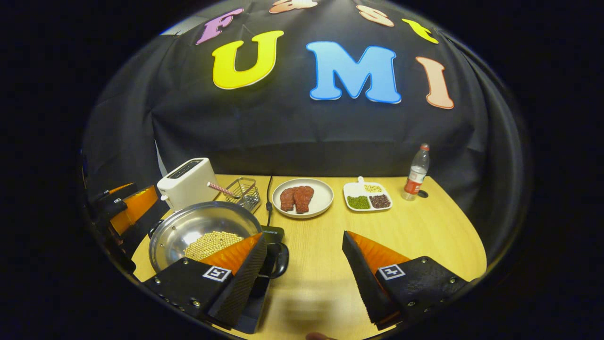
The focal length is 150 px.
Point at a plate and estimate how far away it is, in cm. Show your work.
Pixel: (322, 199)
Endpoints: (272, 198), (332, 198)
Size in the image = 332 - 272 = 60 px
Actual size ≈ 20.4 cm
Depth = focal length · actual size / size in the image = 150 · 20.4 / 60 = 51.0 cm
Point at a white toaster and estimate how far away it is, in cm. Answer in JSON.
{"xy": [183, 188], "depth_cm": 35.5}
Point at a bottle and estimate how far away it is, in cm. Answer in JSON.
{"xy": [420, 163], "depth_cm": 37.7}
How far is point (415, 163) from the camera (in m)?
0.391
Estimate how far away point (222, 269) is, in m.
0.064
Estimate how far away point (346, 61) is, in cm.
37.3
